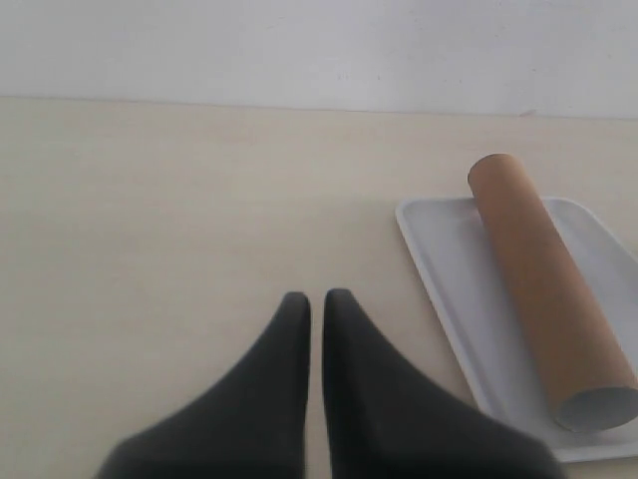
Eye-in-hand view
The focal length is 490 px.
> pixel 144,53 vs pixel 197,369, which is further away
Pixel 144,53, by depth.
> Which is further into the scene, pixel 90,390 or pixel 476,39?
Pixel 476,39 is the more distant one.
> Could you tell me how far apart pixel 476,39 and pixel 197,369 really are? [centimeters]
My estimate is 53.7 centimeters.
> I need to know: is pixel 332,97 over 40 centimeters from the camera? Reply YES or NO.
YES
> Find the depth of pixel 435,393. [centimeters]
7.2 centimeters from the camera.
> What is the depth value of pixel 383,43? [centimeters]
About 62.9 centimeters from the camera.
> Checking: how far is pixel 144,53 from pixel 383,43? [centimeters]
approx 30.0 centimeters
